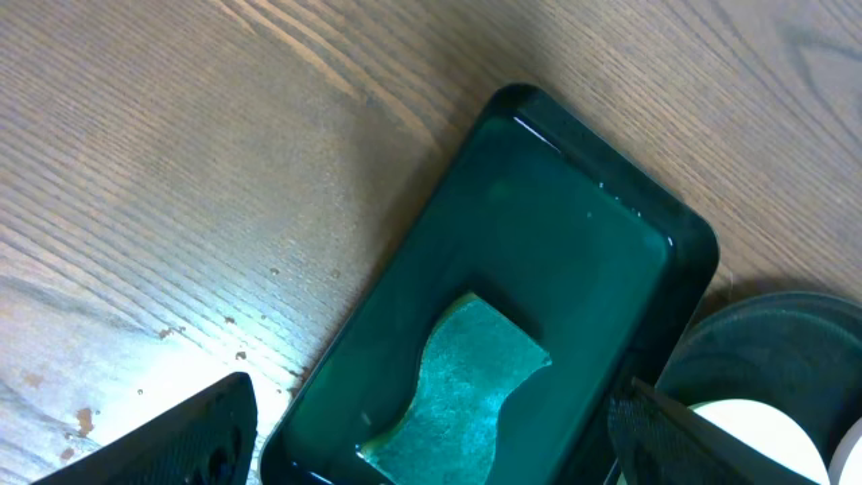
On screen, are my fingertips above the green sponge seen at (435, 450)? Yes.
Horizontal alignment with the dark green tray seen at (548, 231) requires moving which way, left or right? That's right.
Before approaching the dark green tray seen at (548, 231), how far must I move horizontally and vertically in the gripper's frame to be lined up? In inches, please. It's 3.1in to the right and 2.1in down.
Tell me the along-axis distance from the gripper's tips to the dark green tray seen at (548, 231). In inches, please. About 8.0in, forward only.
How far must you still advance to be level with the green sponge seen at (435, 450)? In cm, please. Roughly 10.1cm ahead of the tips.
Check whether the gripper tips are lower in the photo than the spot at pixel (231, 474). No.
